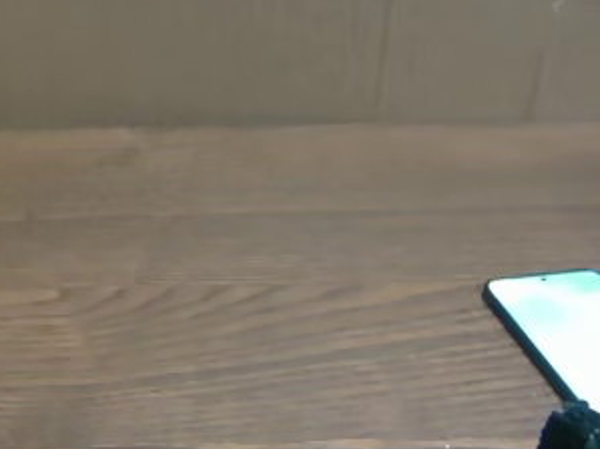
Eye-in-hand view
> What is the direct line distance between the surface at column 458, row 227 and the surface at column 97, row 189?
26.8 cm
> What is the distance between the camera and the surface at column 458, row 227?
47.4 cm
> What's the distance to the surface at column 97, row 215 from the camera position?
45.9 cm
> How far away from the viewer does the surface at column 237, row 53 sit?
58.5 cm
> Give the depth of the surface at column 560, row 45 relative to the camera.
61.9 cm
